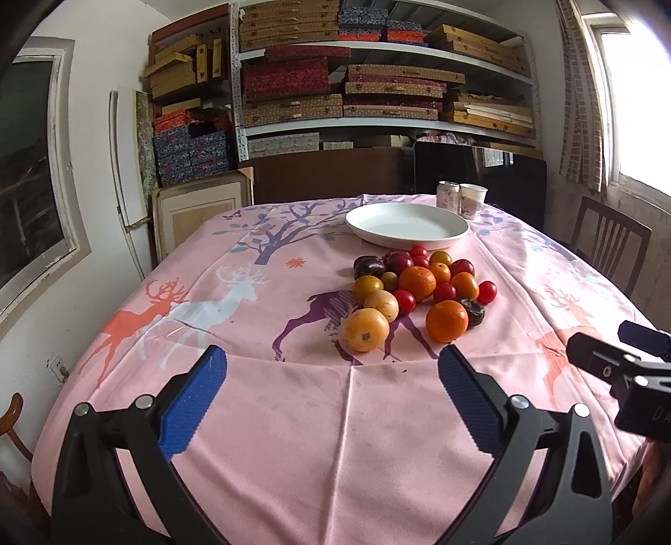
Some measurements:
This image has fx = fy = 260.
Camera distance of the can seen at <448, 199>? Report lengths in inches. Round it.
Approximately 23 in.
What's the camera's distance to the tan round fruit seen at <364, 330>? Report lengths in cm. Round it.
Approximately 23 cm.
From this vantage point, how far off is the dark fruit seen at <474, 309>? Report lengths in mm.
Approximately 257 mm.
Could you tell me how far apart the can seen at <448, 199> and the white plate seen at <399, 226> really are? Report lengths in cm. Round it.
Approximately 17 cm.
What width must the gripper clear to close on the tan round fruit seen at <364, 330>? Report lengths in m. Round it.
Approximately 0.04 m.
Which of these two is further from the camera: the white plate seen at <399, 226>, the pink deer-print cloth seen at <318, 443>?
The white plate.
